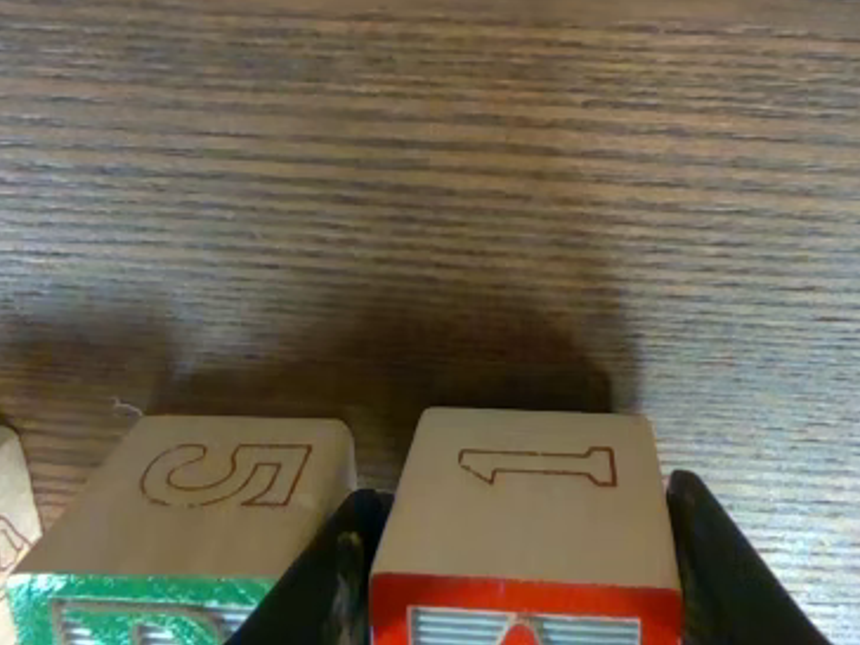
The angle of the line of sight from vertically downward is 25°.
